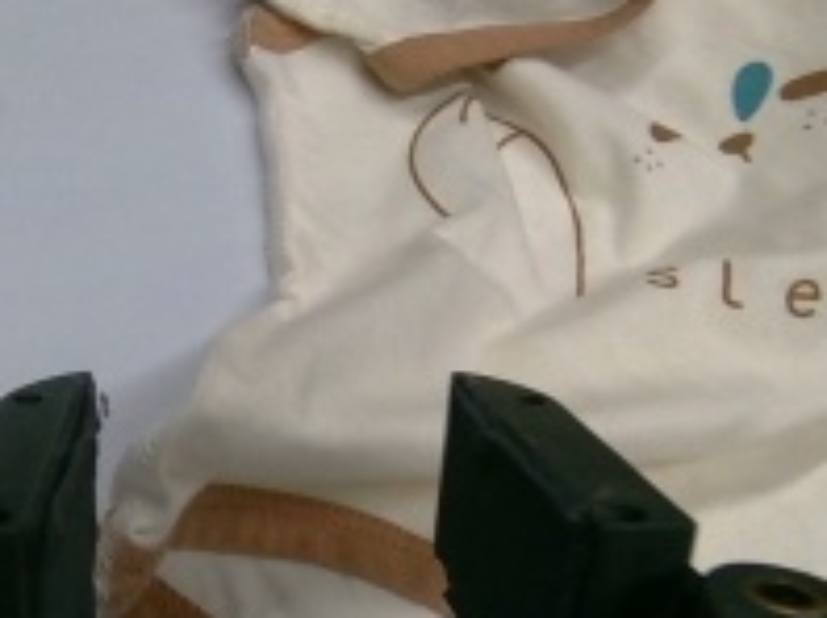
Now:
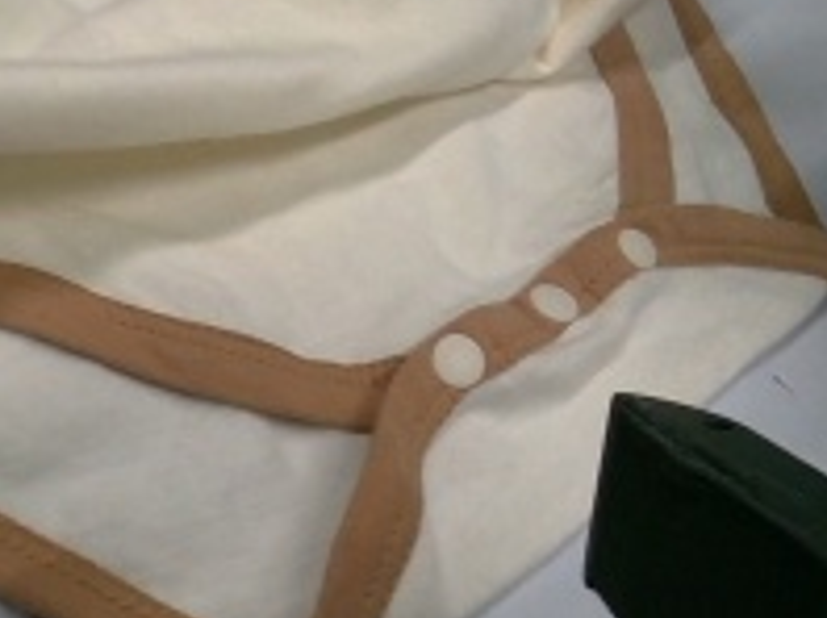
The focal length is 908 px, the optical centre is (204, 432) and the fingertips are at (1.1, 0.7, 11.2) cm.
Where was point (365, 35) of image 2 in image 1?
[786, 372]
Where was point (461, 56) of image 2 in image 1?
out of view
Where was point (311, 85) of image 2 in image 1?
[734, 427]
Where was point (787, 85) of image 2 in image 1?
out of view
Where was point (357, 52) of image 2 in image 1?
[777, 390]
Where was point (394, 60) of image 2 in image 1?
[811, 400]
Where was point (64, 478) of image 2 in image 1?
out of view
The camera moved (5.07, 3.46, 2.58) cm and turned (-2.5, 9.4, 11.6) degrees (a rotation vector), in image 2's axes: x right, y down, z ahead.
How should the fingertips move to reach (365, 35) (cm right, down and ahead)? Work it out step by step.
In image 1: (786, 372)
Lens distortion: small
With the camera's turn undone = (786, 372) rotated by (2.5, -9.4, -11.6) degrees = (573, 246)
Disparity in y = 246 − 35 = 211 px
Pixels from centre = 246 − 432 = -186 px
Depth = (focal length × move down − pixels from centre × move ahead) / disparity = (908 × 3.46 − (-186) × 2.58) / 211 = (3141.68 − (-479.88)) / 211 = 3621.56 / 211 = 17.2 cm
Right of the camera = (x − centre x) × depth / focal length = (365 − 204) × 17.2 / 908 = 3.0 cm
Down from the camera = (y − centre y) × depth / focal length = (35 − 432) × 17.2 / 908 = -7.5 cm
From the fingertips = (right, down, depth) − fingertips = (3.0, -7.5, 17.2) − (1.1, 0.7, 11.2) = (1.9, -8.2, 6.0) cm
Between the fingers? no
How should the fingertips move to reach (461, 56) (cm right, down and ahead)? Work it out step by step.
In image 1: out of view, so can't triangulate
Depth ≈ 19.3 cm
Right of the camera = (x − centre x) × depth / focal length = (461 − 204) × 19.3 / 908 = 5.5 cm
Down from the camera = (y − centre y) × depth / focal length = (56 − 432) × 19.3 / 908 = -8.0 cm
From the fingertips = (right, down, depth) − fingertips = (5.5, -8.0, 19.3) − (1.1, 0.7, 11.2) = (4.4, -8.7, 8.1) cm
Between the fingers? no
